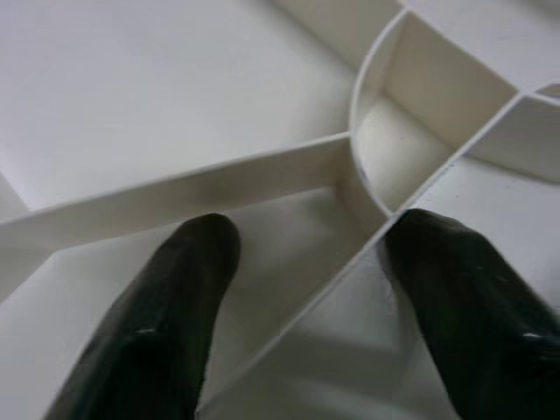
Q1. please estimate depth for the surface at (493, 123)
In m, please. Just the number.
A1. 0.093

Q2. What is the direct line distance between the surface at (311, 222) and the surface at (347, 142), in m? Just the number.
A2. 0.027

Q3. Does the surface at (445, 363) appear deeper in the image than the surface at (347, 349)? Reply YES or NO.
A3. NO

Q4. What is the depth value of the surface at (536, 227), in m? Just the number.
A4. 0.101

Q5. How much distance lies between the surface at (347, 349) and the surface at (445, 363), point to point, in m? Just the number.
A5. 0.029

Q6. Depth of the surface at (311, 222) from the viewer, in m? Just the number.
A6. 0.107

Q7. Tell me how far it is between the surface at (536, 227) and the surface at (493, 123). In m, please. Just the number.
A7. 0.033

